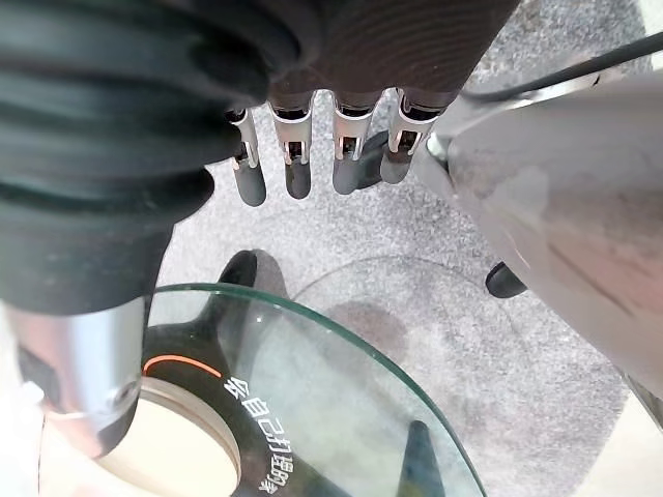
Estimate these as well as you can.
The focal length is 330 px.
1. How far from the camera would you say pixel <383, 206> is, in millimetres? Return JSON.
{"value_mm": 621}
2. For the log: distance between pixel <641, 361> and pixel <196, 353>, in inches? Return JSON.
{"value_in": 11.6}
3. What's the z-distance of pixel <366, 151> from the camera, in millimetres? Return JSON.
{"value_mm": 563}
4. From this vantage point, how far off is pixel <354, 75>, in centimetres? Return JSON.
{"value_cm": 7.8}
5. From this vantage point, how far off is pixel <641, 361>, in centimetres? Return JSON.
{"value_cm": 12.2}
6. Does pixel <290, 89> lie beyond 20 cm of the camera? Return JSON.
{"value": false}
